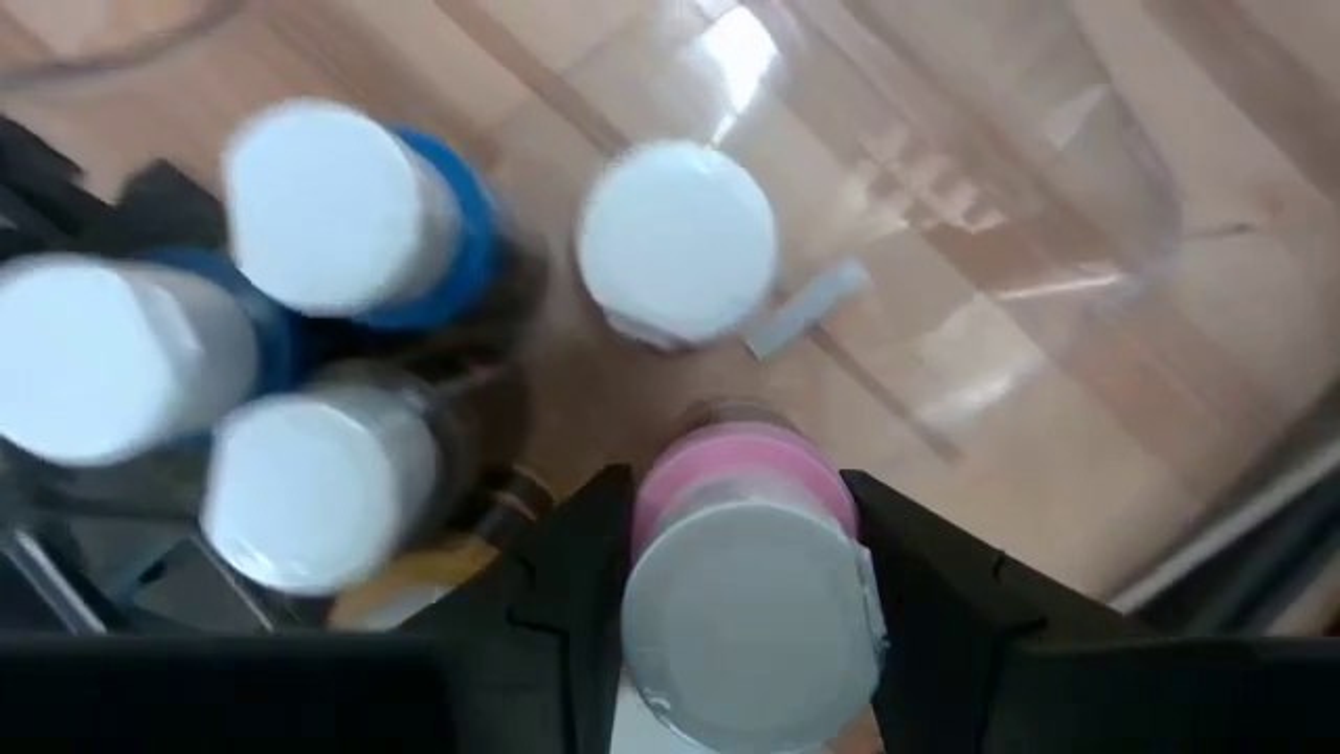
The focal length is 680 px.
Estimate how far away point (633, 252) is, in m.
0.088
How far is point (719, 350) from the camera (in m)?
0.196
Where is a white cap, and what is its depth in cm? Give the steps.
Location: (342, 206)
Endpoints: (330, 103), (354, 313)
Size in pixels = √((354 − 330)² + (313 − 103)²) = 211 px
True size ≈ 2.7 cm
Depth = focal length × true size / size in pixels = 680 × 2.7 / 211 = 8.7 cm
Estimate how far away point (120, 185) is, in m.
0.183
